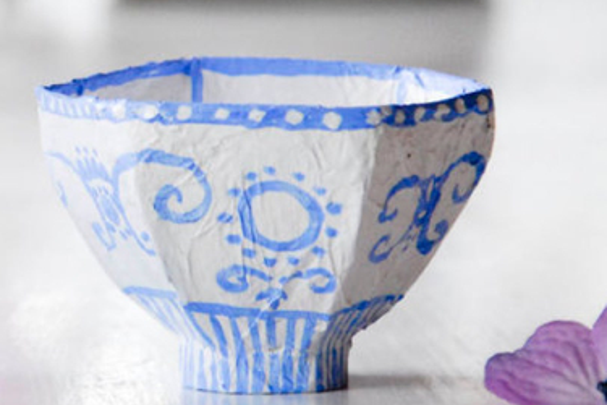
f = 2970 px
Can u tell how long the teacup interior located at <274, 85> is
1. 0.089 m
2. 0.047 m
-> 2. 0.047 m
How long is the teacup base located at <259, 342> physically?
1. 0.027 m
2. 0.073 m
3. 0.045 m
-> 1. 0.027 m
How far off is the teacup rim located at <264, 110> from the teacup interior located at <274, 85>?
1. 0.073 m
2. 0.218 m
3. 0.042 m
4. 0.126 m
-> 3. 0.042 m
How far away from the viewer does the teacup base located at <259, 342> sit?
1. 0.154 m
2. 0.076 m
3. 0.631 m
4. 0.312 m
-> 4. 0.312 m
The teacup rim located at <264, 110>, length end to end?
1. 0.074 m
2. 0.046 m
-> 2. 0.046 m
